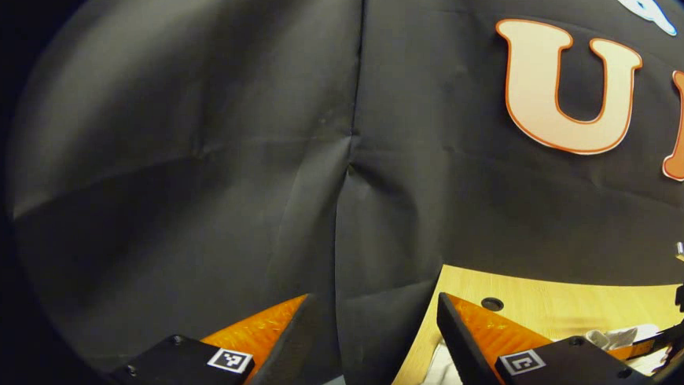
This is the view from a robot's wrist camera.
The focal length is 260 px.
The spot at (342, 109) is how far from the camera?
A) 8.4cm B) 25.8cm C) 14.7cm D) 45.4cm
D
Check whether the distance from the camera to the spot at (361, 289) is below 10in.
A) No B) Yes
A
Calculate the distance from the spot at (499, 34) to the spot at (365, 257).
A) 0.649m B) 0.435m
A
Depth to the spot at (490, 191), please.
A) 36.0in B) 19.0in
B
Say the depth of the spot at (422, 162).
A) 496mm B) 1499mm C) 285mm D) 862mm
A
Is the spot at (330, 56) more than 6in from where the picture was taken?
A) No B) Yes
B
